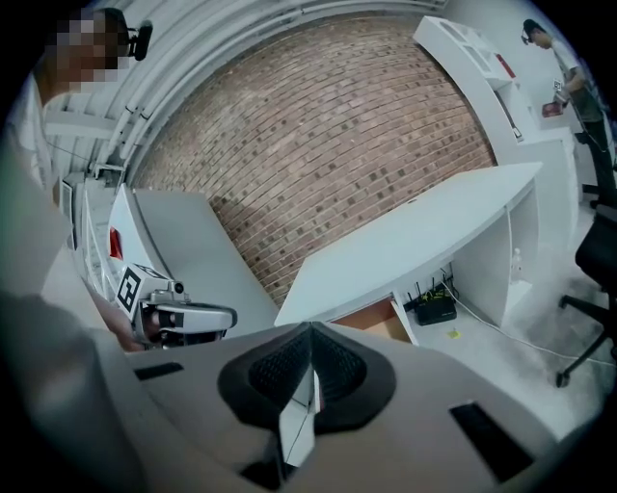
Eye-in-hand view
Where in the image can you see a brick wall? (328, 135)
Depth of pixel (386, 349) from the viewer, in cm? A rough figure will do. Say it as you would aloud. six centimetres
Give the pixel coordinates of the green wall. can't see any green wall
